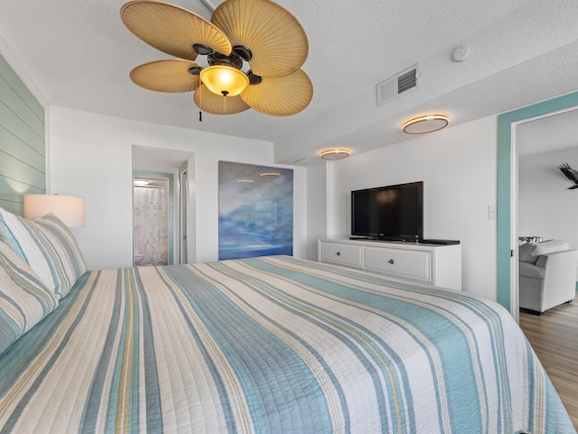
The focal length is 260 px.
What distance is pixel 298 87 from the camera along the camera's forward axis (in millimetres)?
1636

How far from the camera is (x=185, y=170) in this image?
163 inches

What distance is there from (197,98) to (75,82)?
1415 mm

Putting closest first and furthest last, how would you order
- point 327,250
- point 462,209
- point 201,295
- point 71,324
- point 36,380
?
point 36,380
point 71,324
point 201,295
point 462,209
point 327,250

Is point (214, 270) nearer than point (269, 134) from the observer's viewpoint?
Yes

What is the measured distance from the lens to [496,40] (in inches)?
66.1

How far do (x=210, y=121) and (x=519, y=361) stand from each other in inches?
132

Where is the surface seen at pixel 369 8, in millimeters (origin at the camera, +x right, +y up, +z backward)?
(471, 1234, -1559)

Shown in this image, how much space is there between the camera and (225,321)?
2.94 ft

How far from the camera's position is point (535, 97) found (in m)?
1.98

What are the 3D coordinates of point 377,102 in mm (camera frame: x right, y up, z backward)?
(803, 1053, -2416)

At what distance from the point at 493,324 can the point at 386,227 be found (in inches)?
86.4

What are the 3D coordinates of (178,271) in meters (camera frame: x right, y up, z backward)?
(-0.78, -0.39, -1.80)

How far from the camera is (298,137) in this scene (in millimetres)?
3564

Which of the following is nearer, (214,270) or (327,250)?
(214,270)

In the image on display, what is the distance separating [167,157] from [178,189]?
3.93 feet

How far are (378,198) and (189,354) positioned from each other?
118 inches

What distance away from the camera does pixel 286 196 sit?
4.25 m

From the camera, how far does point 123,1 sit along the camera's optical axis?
1.46m

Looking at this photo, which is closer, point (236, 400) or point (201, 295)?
point (236, 400)

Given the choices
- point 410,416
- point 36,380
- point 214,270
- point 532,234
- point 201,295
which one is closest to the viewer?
point 36,380

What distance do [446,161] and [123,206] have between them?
3.63 meters

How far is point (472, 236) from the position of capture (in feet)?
8.36
